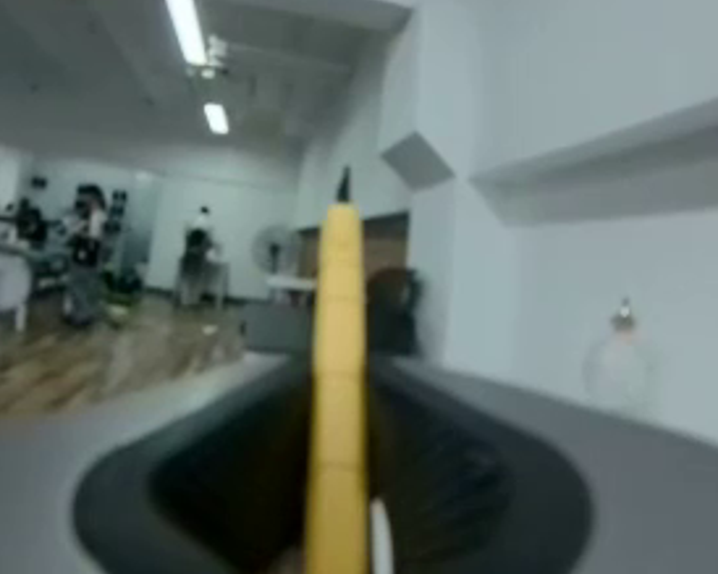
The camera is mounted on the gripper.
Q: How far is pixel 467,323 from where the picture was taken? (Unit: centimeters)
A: Close to 127.3 cm.
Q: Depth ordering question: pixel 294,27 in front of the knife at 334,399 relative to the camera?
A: No
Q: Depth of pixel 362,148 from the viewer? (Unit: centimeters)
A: Pixel 362,148 sits about 275.4 cm away.
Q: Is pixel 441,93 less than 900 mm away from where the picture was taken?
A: No
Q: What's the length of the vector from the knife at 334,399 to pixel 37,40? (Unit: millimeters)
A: I get 6145 mm.
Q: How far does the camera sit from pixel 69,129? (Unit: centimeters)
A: Maybe 509.1 cm.
